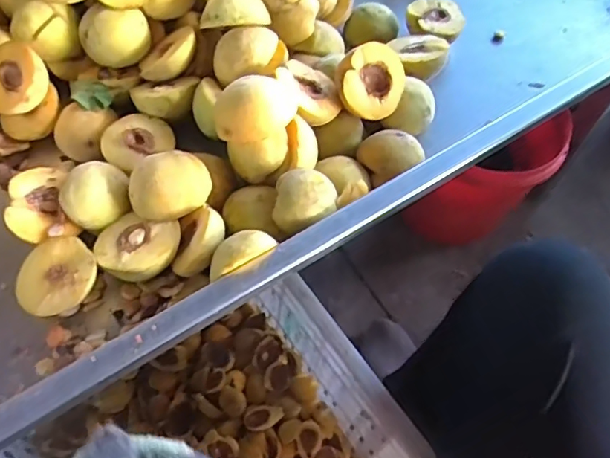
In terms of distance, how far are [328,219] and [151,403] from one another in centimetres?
38.8

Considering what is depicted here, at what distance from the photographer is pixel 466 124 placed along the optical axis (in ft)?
1.970

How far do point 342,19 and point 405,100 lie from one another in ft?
0.505

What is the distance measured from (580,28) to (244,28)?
0.432m

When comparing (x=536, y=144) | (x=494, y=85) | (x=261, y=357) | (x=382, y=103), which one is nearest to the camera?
(x=382, y=103)

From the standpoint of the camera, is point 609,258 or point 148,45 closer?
point 148,45

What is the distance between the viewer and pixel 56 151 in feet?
1.735

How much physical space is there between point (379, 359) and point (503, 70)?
1.420 ft

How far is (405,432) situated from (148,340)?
28.7cm

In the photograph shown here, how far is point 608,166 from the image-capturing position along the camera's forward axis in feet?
3.778

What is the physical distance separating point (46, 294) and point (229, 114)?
20.4 centimetres

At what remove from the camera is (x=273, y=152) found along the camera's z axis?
1.529ft

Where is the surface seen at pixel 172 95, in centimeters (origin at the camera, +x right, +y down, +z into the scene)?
(-12.5, -12.5, 50.7)

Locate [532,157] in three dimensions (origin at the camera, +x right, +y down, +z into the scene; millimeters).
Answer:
(371, -116, 878)

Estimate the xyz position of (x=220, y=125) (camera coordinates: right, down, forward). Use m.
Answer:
(-0.073, -0.089, 0.464)

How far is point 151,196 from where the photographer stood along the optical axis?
0.441 metres

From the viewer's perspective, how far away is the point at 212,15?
0.517 m

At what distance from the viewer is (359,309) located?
0.888 meters

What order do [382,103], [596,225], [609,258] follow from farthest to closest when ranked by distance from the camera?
[596,225] > [609,258] > [382,103]

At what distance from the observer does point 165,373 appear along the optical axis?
68.9cm

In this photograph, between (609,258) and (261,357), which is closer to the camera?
(261,357)

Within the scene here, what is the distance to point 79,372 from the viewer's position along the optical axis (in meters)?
0.370

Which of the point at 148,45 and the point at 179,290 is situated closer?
the point at 179,290
